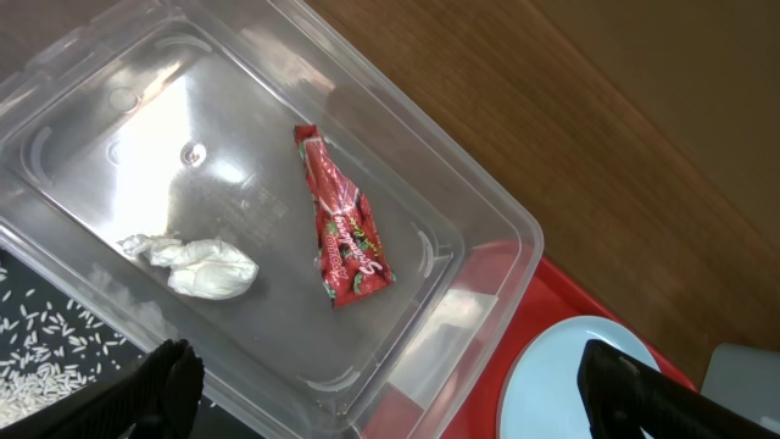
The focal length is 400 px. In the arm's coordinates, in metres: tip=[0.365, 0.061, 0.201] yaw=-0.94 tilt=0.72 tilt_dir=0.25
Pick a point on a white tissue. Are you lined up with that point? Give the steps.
White tissue: pixel (201, 261)
Going straight down, the gripper lands at: (299, 321)
Error right in the picture ≈ -0.066 m
Error up in the picture ≈ 0.038 m
Picture right, in the arm's axes = (cos(yaw), sin(yaw)) = (cos(-0.94), sin(-0.94)) = (0.590, -0.808)
Picture up, in the arm's axes = (-sin(yaw), cos(yaw)) = (0.808, 0.590)
Move = error right × picture right + error up × picture up = -0.066 × (0.590, -0.808) + 0.038 × (0.808, 0.590) = (-0.008, 0.076) m
Target = tip + move = (0.365, 0.061) + (-0.008, 0.076) = (0.357, 0.137) m
Distance to move = √((-0.008)² + 0.076²) = 0.076 m
Lined up (within 0.02 m)? 0.076 ≥ 0.02, so no
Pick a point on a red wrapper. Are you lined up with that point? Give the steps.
Red wrapper: pixel (344, 232)
Going straight down, the gripper lands at: (299, 321)
Error right in the picture ≈ 0.026 m
Error up in the picture ≈ 0.065 m
Picture right, in the arm's axes = (cos(yaw), sin(yaw)) = (cos(-0.94), sin(-0.94)) = (0.590, -0.808)
Picture up, in the arm's axes = (-sin(yaw), cos(yaw)) = (0.808, 0.590)
Move = error right × picture right + error up × picture up = 0.026 × (0.590, -0.808) + 0.065 × (0.808, 0.590) = (0.068, 0.017) m
Target = tip + move = (0.365, 0.061) + (0.068, 0.017) = (0.433, 0.078) m
Distance to move = √(0.068² + 0.017²) = 0.070 m
Lined up (within 0.02 m)? 0.070 ≥ 0.02, so no
